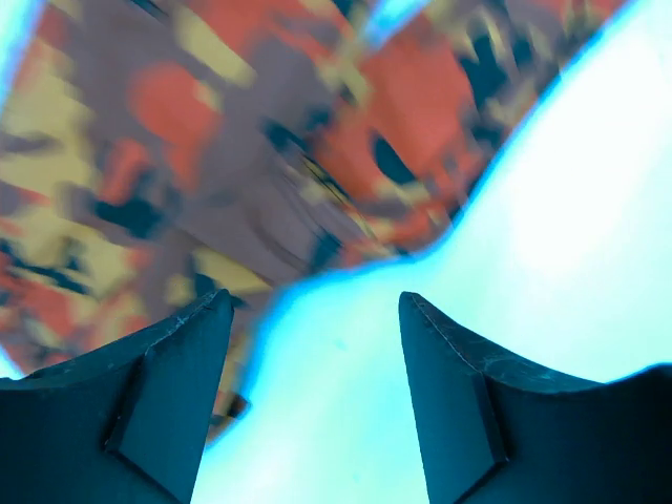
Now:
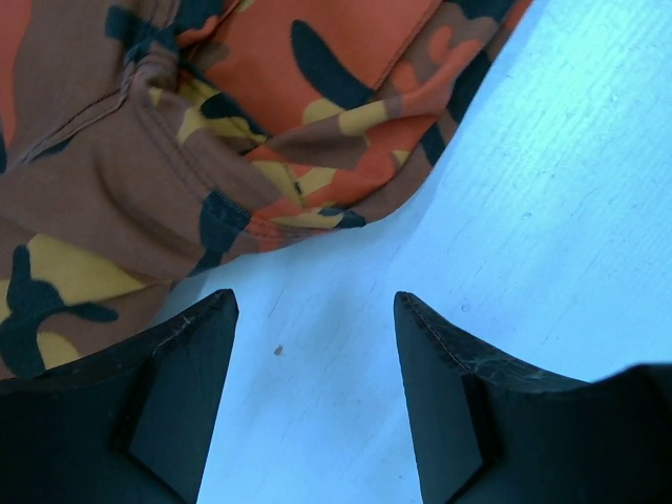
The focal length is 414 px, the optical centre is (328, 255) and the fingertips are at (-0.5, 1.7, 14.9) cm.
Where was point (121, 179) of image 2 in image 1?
[261, 217]
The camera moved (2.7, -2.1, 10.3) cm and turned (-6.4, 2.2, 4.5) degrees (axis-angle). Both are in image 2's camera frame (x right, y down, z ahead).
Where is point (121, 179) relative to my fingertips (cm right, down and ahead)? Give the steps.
In image 1: (261, 217)
Lens distortion: small
Corrected for the turn = (261, 217) rotated by (6.4, -2.2, -4.5) degrees = (239, 175)
Shift in x = 239 − 121 = 118 px
Pixels from centre = 239 − 328 = -89 px
Depth = (focal length × move right − pixels from centre × move ahead) ÷ shift = (414 × 2.7 − (-89) × 10.3) ÷ 118 = (1117.8 − (-916.7)) ÷ 118 = 2034.5 ÷ 118 = 17.2 cm
Right of the camera = (x − centre x) × depth ÷ focal length = (121 − 328) × 17.2 ÷ 414 = -8.6 cm
Down from the camera = (y − centre y) × depth ÷ focal length = (179 − 255) × 17.2 ÷ 414 = -3.2 cm
Offset = (right, down, depth) − fingertips = (-8.6, -3.2, 17.2) − (-0.5, 1.7, 14.9) = (-8.1, -4.9, 2.3) cm
Between the fingers? no
